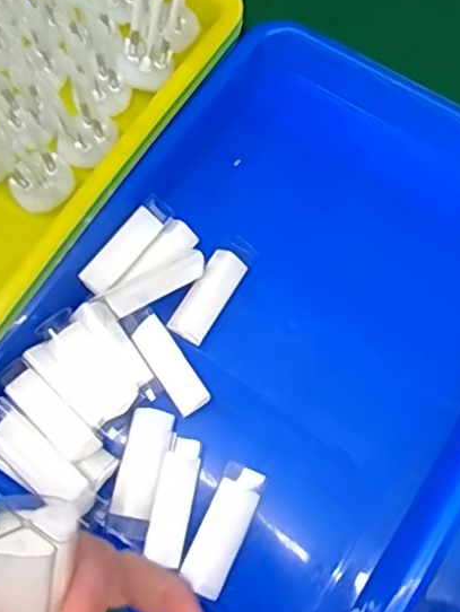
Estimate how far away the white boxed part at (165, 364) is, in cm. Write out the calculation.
Edges: (140, 320), (199, 409)
True span ~ 5.9 cm
Span in the image = sqrt((199 - 140)**2 + (409 - 320)**2) = 107 px
Focal length ~ 650 px
Distance from the camera = focal length * true span / span in the image = 650 * 5.9 / 107 = 35.8 cm
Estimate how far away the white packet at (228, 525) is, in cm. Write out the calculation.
Edges: (251, 469), (195, 593)
True span ~ 6.9 cm
Span in the image = sqrt((251 - 195)**2 + (593 - 469)**2) = 136 px
Distance from the camera = focal length * true span / span in the image = 650 * 6.9 / 136 = 33.0 cm
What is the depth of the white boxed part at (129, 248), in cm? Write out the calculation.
Edges: (159, 208), (88, 289)
True span ~ 6.2 cm
Span in the image = sqrt((159 - 88)**2 + (289 - 208)**2) = 108 px
Distance from the camera = focal length * true span / span in the image = 650 * 6.2 / 108 = 37.3 cm
